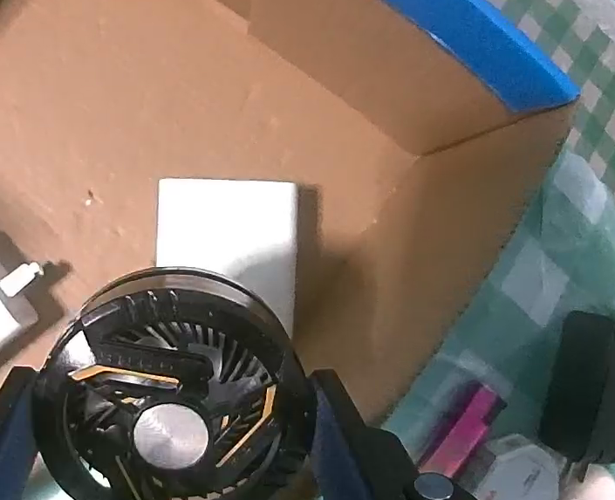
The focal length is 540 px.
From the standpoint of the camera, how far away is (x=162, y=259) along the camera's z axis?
183 mm

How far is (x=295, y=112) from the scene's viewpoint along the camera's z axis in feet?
0.716

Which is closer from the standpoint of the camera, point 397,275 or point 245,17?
point 397,275

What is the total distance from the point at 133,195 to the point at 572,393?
0.711ft

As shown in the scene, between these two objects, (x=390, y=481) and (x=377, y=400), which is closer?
(x=390, y=481)

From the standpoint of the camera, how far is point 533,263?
241 mm

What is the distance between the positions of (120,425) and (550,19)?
691 mm

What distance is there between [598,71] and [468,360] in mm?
570

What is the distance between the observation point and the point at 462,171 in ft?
0.548

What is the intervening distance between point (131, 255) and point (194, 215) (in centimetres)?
4.1

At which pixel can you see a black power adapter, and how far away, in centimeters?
(599, 388), 20.8 centimeters

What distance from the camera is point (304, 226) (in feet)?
0.721

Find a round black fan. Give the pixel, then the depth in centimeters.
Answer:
(172, 423), 10.2 centimeters

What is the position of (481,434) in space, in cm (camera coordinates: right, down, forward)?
(8.3, 8.2, 22.8)

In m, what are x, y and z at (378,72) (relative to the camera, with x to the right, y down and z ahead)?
(0.027, -0.061, 0.180)

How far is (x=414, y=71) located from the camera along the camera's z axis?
16.3 centimetres

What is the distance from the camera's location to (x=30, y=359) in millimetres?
200

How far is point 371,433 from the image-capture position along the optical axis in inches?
3.77

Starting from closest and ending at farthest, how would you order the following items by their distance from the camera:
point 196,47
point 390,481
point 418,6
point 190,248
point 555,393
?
1. point 390,481
2. point 418,6
3. point 190,248
4. point 196,47
5. point 555,393
